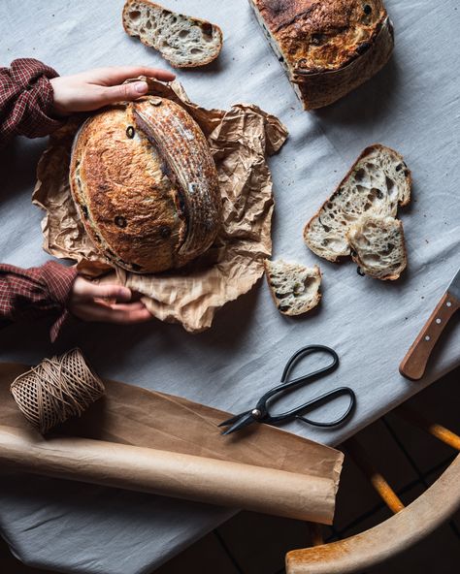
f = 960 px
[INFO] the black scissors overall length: 18 cm
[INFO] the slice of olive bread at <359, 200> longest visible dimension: 18 cm
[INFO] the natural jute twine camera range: 128 cm
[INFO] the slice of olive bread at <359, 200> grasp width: 9 cm
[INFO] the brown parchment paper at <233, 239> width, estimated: 32 cm
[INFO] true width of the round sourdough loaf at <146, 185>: 18 cm
